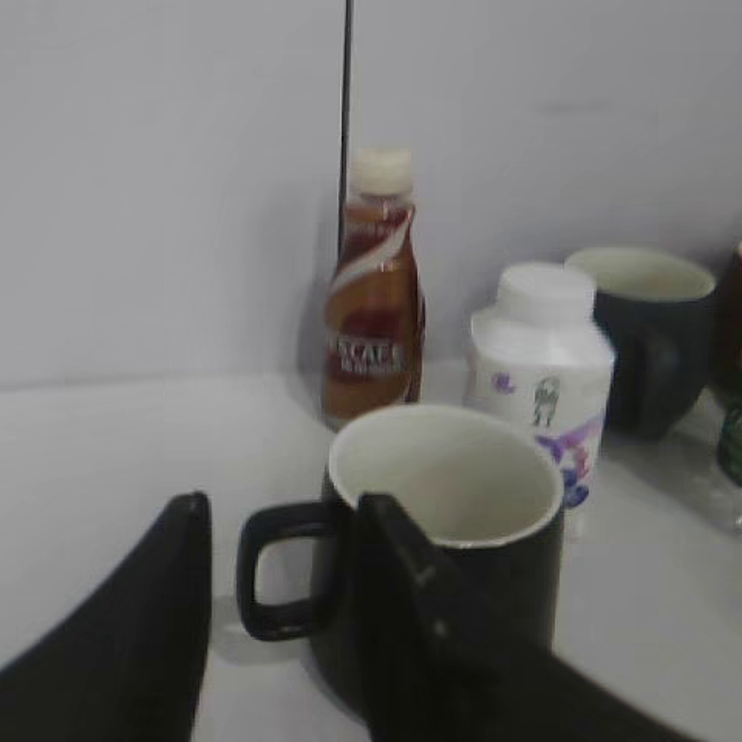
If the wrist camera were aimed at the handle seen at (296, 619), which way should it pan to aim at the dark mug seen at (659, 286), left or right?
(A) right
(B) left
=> A
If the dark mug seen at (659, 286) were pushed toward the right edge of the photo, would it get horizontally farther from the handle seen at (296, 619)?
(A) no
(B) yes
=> B
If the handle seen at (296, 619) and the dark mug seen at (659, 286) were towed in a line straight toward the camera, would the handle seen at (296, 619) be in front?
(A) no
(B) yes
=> B
